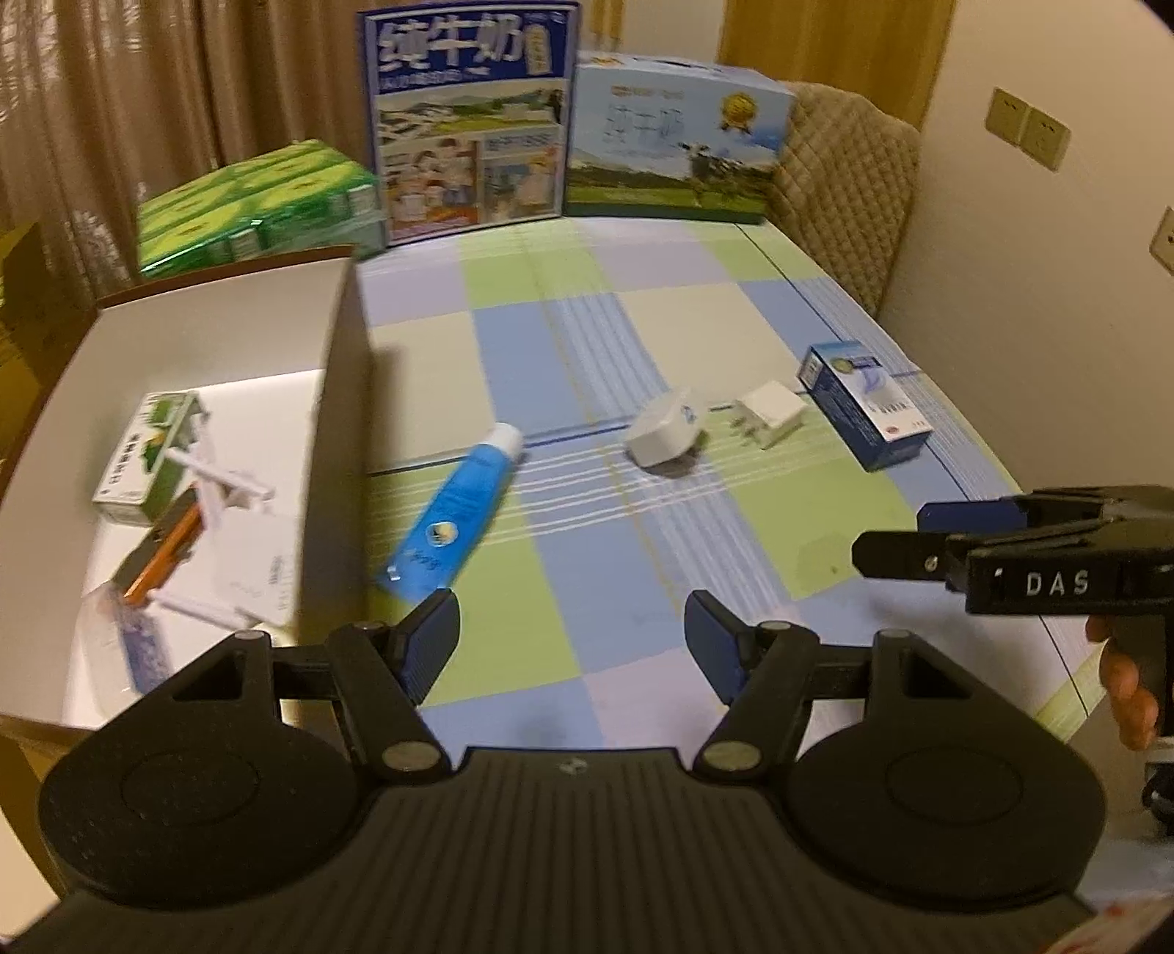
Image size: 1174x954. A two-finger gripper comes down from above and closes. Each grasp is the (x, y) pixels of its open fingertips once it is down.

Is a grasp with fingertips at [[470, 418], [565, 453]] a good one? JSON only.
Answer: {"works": false, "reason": "slips"}

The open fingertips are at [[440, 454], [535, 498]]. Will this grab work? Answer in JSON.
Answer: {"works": true}

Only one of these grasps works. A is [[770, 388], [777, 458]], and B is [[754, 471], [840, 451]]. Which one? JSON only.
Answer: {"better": "A", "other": "misses"}

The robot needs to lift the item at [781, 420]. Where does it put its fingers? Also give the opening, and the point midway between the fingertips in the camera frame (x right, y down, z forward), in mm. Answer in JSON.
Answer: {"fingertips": [[741, 389], [795, 451]], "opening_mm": 74, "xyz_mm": [159, -38, 429]}

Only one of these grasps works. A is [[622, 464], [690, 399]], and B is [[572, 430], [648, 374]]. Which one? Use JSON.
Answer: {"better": "A", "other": "misses"}

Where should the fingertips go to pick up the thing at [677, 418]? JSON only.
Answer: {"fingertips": [[618, 431], [710, 440]]}

